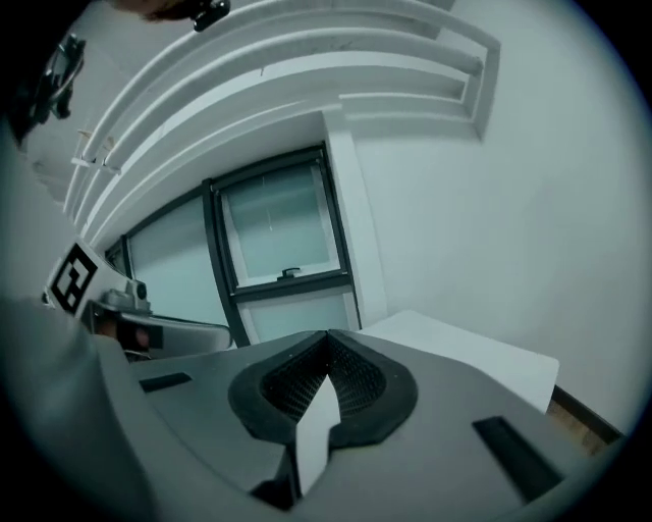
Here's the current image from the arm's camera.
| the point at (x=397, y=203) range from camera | 66 cm |
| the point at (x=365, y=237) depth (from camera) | 65 cm |
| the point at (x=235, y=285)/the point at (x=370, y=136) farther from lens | The point at (x=235, y=285) |
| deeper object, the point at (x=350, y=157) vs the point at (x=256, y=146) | The point at (x=256, y=146) |
